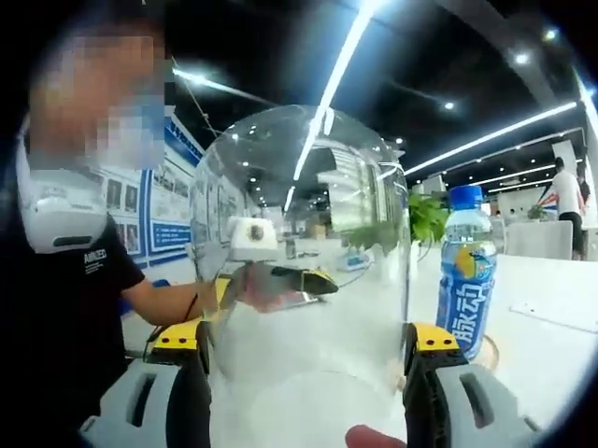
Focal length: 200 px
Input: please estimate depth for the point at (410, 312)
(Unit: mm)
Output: 356 millimetres.
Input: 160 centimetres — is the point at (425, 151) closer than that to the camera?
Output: Nope.
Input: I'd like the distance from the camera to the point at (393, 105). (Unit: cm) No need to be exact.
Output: 239 centimetres.
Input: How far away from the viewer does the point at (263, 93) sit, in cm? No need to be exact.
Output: 223 centimetres.
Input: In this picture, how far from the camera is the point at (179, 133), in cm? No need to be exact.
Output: 207 centimetres.
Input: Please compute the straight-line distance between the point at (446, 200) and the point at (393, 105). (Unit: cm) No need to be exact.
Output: 197 centimetres.
